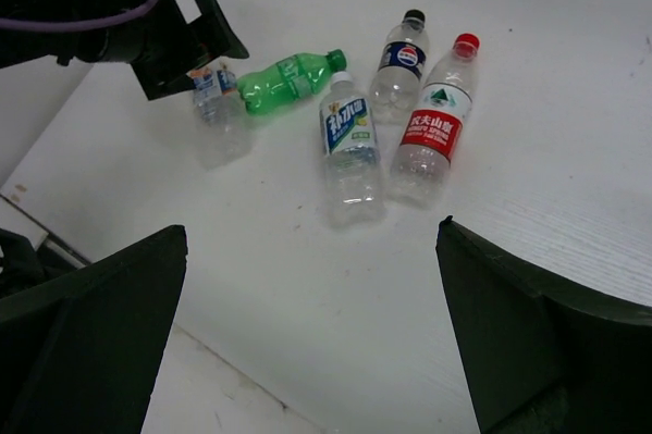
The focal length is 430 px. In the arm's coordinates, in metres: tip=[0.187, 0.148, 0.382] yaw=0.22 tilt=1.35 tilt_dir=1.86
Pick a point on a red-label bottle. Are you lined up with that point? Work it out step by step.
Red-label bottle: pixel (439, 119)
Where the gripper would land if lowered vertically: (416, 340)
Error right in the image: about 0.054 m
Error up in the image: about 0.229 m
Image right, in the arm's axes = (cos(yaw), sin(yaw)) = (cos(0.22), sin(0.22)) = (0.976, 0.218)
Image up, in the arm's axes = (-sin(yaw), cos(yaw)) = (-0.218, 0.976)
Move = error right * image right + error up * image up = 0.054 * (0.976, 0.218) + 0.229 * (-0.218, 0.976) = (0.003, 0.235) m
New position = tip + move = (0.187, 0.148) + (0.003, 0.235) = (0.190, 0.383) m
Distance to move = sqrt(0.003^2 + 0.235^2) = 0.235 m
Lined up (within 0.02 m)? 0.235 >= 0.02, so no
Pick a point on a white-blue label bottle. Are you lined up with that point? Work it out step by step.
White-blue label bottle: pixel (348, 140)
Where the gripper would land if lowered vertically: (416, 340)
Error right in the image: about -0.051 m
Error up in the image: about 0.216 m
Image right, in the arm's axes = (cos(yaw), sin(yaw)) = (cos(0.22), sin(0.22)) = (0.976, 0.218)
Image up, in the arm's axes = (-sin(yaw), cos(yaw)) = (-0.218, 0.976)
Move = error right * image right + error up * image up = -0.051 * (0.976, 0.218) + 0.216 * (-0.218, 0.976) = (-0.097, 0.200) m
New position = tip + move = (0.187, 0.148) + (-0.097, 0.200) = (0.090, 0.348) m
Distance to move = sqrt((-0.097)^2 + 0.200^2) = 0.222 m
Lined up (within 0.02 m)? 0.222 >= 0.02, so no
